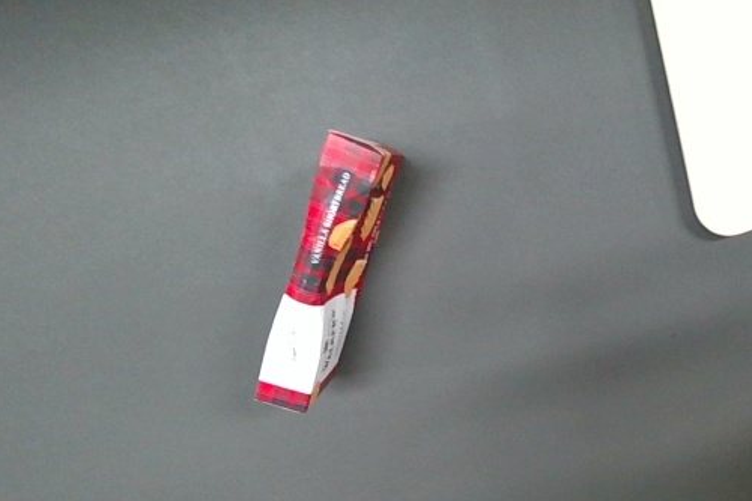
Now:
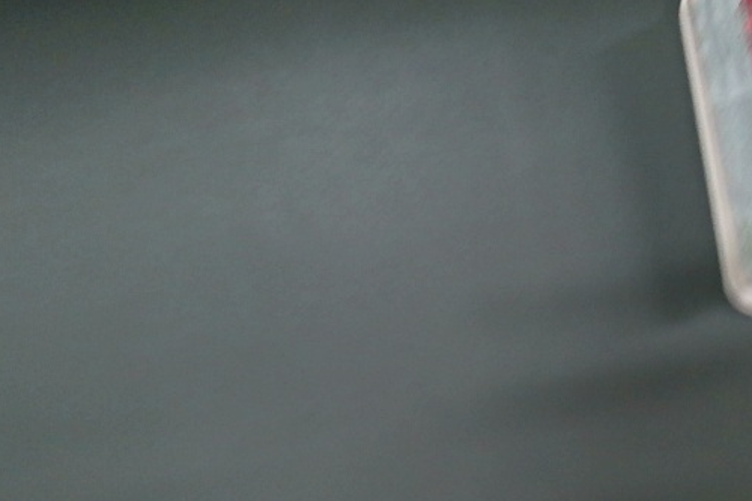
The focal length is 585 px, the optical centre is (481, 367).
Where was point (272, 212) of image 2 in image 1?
[266, 164]
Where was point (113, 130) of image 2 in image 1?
[104, 87]
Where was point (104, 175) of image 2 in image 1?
[97, 132]
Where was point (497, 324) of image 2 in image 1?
[485, 263]
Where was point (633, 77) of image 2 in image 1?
[603, 22]
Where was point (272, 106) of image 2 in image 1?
[262, 59]
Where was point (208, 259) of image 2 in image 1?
[205, 212]
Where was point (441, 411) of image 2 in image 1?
[436, 350]
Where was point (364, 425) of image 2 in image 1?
[363, 367]
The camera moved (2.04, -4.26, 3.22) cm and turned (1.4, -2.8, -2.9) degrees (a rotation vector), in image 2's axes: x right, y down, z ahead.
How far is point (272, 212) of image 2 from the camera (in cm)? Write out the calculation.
In image 1: (266, 164)
Lens distortion: small
Without the rotation = (266, 164) rotated by (-1.4, 2.8, 2.9) degrees = (309, 173)
Disparity in y = 173 - 212 = -39 px
Pixels from centre = 173 - 367 = -194 px
Depth = (focal length * move down - pixels from centre * move ahead) / disparity = (585 * (-4.26) - (-194) * 3.22) / (-39) = (-2492.1 - (-624.68)) / (-39) = -1867.42 / (-39) = 47.9 cm
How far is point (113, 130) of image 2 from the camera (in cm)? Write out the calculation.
In image 1: (104, 87)
Lens distortion: small
Without the rotation = (104, 87) rotated by (-1.4, 2.8, 2.9) degrees = (161, 95)
Disparity in x = 161 - 113 = 48 px
Pixels from centre = 161 - 481 = -320 px
Depth = (focal length * move right - pixels from centre * move ahead) / disparity = (585 * 2.04 - (-320) * 3.22) / 48 = (1193.4 - (-1030.4)) / 48 = 2223.8 / 48 = 46.3 cm
